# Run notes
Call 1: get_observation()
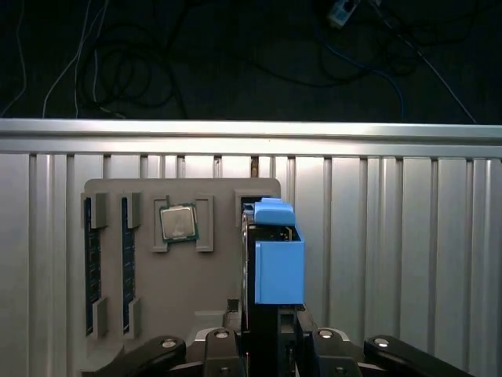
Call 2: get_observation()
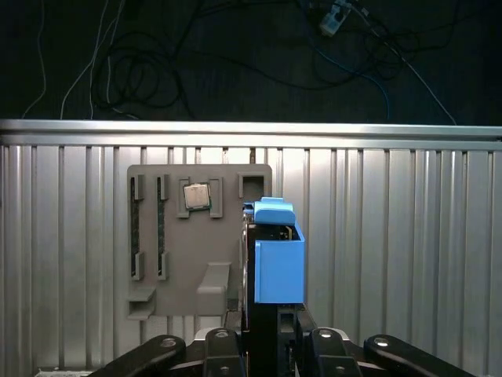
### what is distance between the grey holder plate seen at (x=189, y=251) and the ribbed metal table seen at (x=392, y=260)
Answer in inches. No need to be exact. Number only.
12

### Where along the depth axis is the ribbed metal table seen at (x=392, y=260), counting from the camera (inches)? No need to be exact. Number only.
18

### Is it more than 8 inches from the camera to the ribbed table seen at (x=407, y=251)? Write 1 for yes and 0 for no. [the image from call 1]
1

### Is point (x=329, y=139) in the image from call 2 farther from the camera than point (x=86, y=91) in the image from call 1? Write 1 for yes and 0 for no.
0

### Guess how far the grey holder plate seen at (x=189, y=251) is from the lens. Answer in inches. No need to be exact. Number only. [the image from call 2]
18

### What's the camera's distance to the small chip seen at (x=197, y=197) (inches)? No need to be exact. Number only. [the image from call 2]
17

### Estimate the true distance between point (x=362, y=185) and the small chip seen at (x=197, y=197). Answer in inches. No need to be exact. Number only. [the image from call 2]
10

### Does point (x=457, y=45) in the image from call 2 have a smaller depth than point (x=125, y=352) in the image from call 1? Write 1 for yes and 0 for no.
0

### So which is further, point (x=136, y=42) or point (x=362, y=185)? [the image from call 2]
point (x=136, y=42)

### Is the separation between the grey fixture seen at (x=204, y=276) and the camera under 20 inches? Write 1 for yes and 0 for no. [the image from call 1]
1

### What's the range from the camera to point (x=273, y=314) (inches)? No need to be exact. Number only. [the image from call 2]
5

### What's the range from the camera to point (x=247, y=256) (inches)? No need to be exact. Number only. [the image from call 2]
5

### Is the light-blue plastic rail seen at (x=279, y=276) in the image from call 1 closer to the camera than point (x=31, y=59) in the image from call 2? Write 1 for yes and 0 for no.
1

